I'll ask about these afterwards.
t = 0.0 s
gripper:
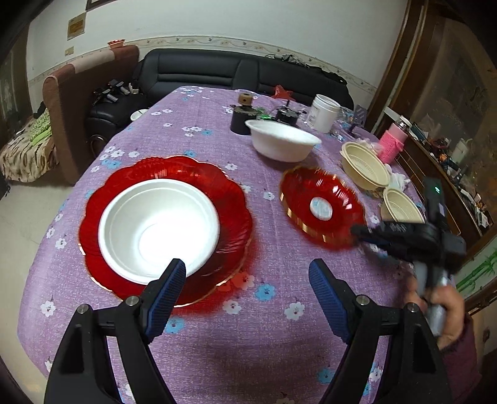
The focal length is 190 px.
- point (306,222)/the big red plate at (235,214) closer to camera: big red plate at (235,214)
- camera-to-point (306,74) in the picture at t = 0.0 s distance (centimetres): 121.1
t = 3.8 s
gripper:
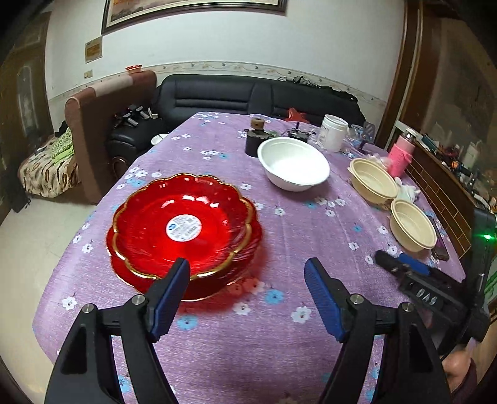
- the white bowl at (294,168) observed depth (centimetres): 41.6
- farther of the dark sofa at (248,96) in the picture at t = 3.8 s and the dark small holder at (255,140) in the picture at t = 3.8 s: dark sofa
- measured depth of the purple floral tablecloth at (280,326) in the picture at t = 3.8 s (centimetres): 18.9
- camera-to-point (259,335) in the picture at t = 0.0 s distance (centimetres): 16.9
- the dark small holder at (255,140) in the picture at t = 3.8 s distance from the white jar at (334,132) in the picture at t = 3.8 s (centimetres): 27.1
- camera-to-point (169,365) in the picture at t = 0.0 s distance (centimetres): 12.7
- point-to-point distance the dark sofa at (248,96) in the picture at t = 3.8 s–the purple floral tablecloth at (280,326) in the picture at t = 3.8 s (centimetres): 153.1
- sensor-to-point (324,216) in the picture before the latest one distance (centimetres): 29.7
